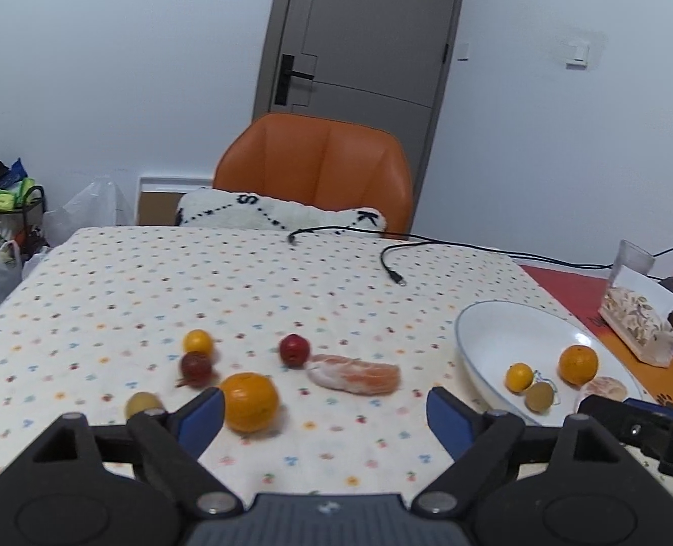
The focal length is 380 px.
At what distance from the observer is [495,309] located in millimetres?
366

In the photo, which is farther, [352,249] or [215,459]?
[352,249]

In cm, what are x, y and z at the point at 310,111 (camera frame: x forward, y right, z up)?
(160.4, -11.4, 74.1)

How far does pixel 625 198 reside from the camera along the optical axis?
80.0cm

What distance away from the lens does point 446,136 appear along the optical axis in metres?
1.685

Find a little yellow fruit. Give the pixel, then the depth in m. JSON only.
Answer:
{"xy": [198, 341], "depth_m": 0.262}

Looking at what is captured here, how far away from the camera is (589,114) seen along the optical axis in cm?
89.5

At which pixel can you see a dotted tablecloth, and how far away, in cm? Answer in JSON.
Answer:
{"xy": [130, 280], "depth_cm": 35.2}

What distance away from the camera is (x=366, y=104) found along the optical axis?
1.652 metres

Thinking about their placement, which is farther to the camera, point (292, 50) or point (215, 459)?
point (292, 50)

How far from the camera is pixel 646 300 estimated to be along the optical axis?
16.85 inches

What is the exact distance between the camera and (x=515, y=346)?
0.353 metres

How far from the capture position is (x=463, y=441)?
10.2 cm

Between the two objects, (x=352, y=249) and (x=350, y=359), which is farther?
(x=352, y=249)

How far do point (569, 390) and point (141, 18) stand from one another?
73.57 inches

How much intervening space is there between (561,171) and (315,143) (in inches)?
31.10

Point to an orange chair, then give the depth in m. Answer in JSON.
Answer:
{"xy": [317, 168], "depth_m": 0.930}

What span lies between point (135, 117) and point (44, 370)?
1.571 meters

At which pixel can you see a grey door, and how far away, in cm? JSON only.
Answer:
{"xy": [362, 37], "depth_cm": 149.1}

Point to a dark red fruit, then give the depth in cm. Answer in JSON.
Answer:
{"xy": [195, 368], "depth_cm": 23.7}

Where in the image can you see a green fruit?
(142,404)

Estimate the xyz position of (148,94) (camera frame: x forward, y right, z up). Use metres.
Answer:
(1.377, -0.817, 0.807)

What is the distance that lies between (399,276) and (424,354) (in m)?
0.149
